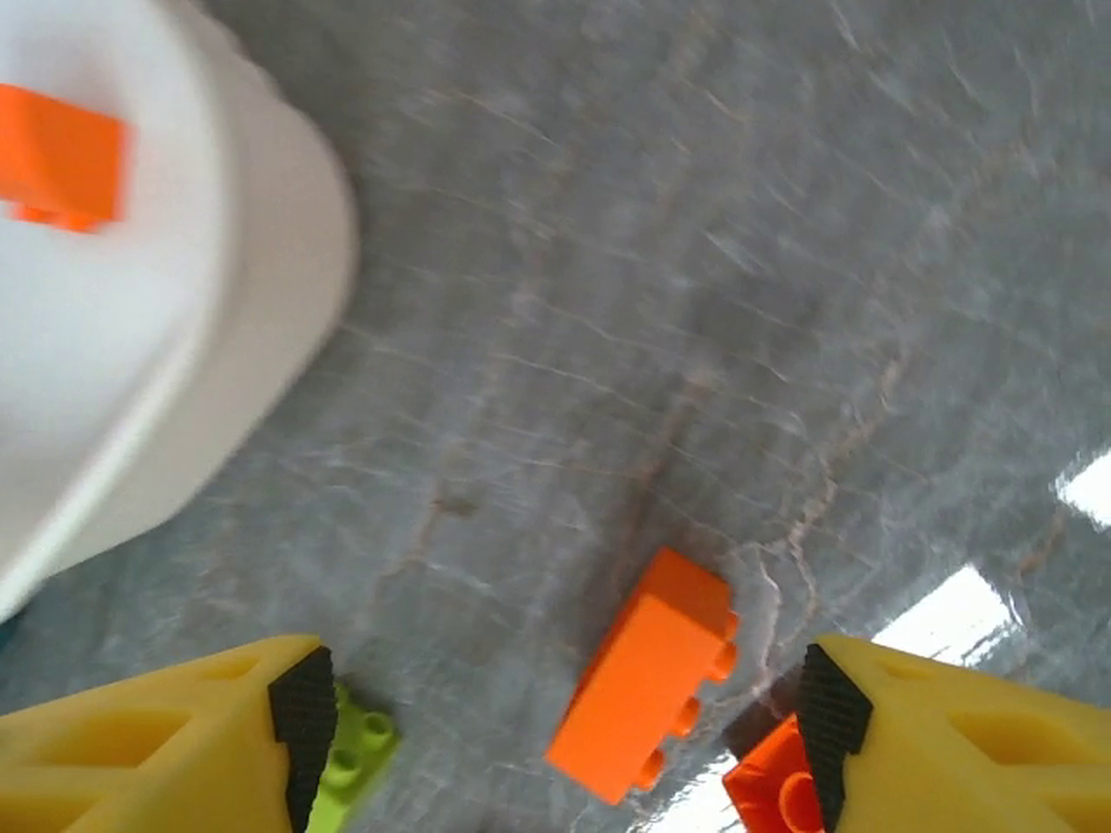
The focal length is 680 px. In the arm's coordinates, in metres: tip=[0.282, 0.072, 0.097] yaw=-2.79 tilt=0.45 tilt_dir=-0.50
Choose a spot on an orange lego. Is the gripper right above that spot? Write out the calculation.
Orange lego: at (669, 641)
Going straight down, the gripper lands at: (662, 513)
Error right in the picture ≈ 0.007 m
Error up in the picture ≈ -0.019 m
Picture right, in the arm's axes = (cos(yaw), sin(yaw)) = (cos(-2.79), sin(-2.79)) = (-0.939, -0.344)
Picture up, in the arm's axes = (-sin(yaw), cos(yaw)) = (0.344, -0.939)
Move = error right * picture right + error up * picture up = 0.007 * (-0.939, -0.344) + (-0.019) * (0.344, -0.939) = (-0.013, 0.015) m
New position = tip + move = (0.282, 0.072) + (-0.013, 0.015) = (0.269, 0.087) m
Length of the move = sqrt((-0.013)^2 + 0.015^2) = 0.01985 m
Lined up (within 0.02 m)? 0.01985 < 0.02, so yes
